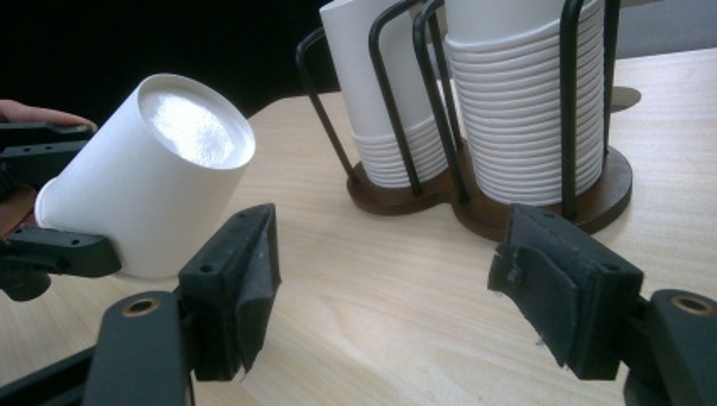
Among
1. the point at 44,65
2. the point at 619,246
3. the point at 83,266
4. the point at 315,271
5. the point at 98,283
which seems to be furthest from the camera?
the point at 44,65

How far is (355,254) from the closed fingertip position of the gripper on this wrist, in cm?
15.0

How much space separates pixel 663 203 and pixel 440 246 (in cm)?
12.3

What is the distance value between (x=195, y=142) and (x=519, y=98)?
0.157 metres

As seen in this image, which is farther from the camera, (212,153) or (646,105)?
(646,105)

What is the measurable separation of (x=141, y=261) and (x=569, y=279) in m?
0.179

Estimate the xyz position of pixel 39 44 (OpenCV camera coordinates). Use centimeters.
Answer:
(-90.0, -44.8, 103.5)

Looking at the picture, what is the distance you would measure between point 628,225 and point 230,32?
4.943ft

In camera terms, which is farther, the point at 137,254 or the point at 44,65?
the point at 44,65

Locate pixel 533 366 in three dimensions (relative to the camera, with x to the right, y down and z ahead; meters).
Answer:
(0.076, 0.070, 0.157)

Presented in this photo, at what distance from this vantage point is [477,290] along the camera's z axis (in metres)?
0.199

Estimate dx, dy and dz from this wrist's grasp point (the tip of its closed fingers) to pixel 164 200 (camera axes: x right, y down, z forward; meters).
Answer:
(-0.093, -0.008, 0.047)

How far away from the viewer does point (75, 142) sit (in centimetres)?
21.9

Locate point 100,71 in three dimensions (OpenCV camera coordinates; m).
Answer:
(-0.800, -0.408, 1.135)

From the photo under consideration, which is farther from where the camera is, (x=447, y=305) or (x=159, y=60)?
(x=159, y=60)

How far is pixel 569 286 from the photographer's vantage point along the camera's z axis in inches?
2.80

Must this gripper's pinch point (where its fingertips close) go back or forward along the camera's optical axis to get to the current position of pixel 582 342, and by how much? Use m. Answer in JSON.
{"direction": "back", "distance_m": 0.042}

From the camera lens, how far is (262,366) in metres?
0.210

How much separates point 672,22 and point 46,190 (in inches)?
64.20

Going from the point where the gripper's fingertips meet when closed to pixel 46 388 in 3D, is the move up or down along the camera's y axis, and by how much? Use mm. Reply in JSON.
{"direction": "down", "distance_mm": 21}

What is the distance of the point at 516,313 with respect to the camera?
0.180m

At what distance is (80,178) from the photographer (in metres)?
0.161

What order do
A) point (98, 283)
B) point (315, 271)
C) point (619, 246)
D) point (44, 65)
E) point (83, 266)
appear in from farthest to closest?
1. point (44, 65)
2. point (98, 283)
3. point (315, 271)
4. point (619, 246)
5. point (83, 266)

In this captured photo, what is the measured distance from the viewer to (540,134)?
0.188 m

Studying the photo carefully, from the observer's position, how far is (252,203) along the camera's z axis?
381mm

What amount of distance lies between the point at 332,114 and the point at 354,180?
23.8cm

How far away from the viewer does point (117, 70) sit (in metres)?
1.164
